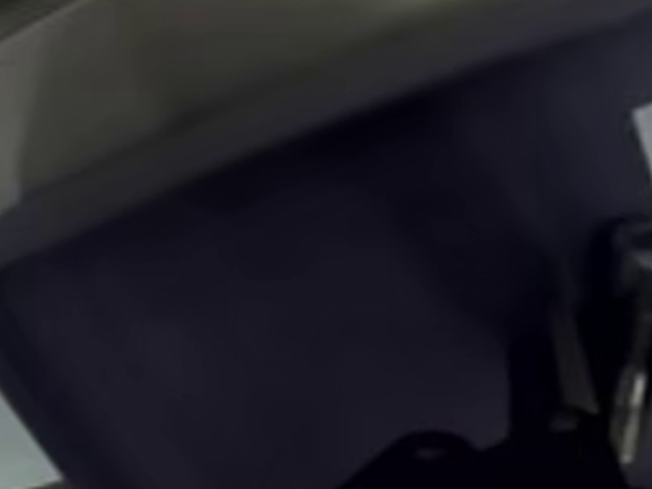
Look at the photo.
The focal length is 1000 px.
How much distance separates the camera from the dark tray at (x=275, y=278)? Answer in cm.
approximately 18.0 cm
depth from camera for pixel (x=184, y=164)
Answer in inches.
approximately 6.0 in
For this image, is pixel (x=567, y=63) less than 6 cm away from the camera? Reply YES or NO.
NO
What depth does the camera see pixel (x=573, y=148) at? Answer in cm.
approximately 16.3 cm
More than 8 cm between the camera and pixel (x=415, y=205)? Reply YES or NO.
YES
